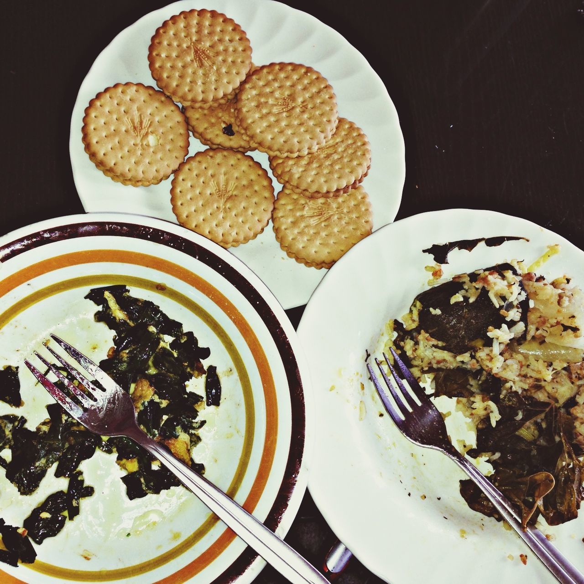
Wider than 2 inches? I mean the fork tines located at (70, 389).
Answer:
no
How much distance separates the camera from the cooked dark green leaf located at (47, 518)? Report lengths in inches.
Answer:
16 inches
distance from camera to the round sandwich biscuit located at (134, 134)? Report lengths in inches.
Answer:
17 inches
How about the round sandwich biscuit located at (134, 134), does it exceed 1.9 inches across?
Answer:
yes
